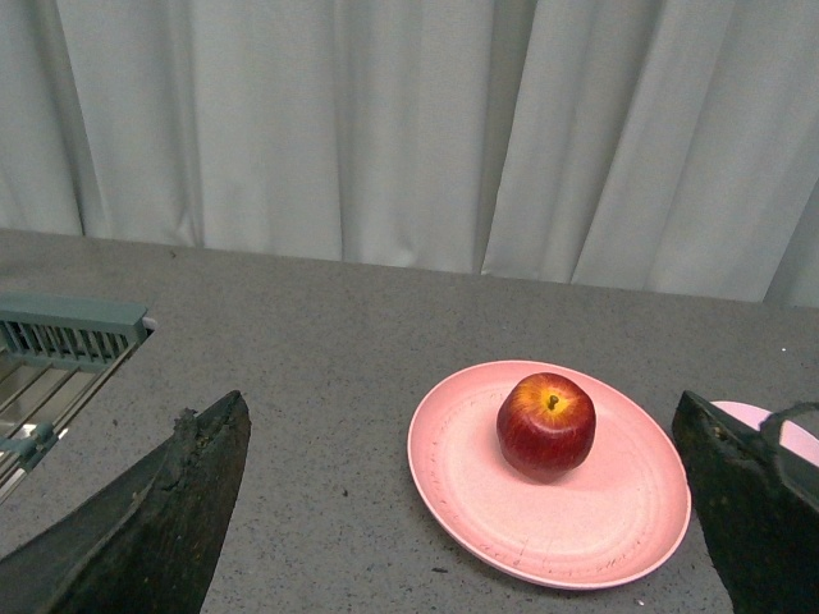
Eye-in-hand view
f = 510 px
Question: When laying out callouts, which side of the apple, left or right, is nearer the gripper?
Answer: left

Question: Drag the apple horizontally toward the nearest side edge of the frame. Which of its sides is at the back, left or right?
Answer: left

Question: If you ran np.flipud on the photo, which side would the plate at [598, 527] appear on, right or left?
Answer: right

